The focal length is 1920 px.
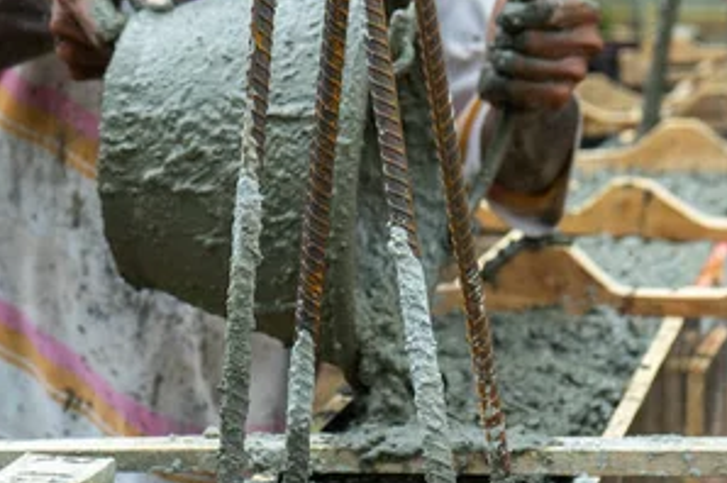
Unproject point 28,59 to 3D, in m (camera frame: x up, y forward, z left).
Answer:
(0.23, 2.43, 0.43)

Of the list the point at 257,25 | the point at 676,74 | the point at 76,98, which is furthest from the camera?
the point at 676,74

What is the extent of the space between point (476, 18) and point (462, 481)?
3.29 feet

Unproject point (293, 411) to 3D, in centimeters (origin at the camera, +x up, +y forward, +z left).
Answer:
(-14, 164, 6)

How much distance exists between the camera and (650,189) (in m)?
3.48

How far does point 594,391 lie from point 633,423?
114mm

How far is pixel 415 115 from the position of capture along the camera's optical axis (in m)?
2.33

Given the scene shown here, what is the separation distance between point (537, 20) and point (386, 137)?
0.87 metres

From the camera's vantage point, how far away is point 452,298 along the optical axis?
8.94ft

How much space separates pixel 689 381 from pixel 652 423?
0.45 metres

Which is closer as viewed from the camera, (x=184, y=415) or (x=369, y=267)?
(x=369, y=267)

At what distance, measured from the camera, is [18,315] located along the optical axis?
2.63m

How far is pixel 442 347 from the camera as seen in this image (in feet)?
8.26

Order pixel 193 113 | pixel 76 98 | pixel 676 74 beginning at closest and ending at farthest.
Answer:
pixel 193 113, pixel 76 98, pixel 676 74

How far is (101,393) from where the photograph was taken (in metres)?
2.61

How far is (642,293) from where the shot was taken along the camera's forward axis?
284 cm

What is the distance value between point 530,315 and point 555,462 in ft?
3.26

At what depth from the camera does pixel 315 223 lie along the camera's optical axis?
1.69 meters

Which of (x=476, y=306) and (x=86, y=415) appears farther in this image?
(x=86, y=415)

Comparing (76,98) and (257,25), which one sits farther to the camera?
(76,98)

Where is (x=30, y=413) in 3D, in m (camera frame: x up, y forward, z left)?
(-0.24, 2.64, 0.46)

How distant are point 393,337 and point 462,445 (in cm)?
28

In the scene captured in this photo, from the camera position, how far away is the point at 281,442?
1873 mm
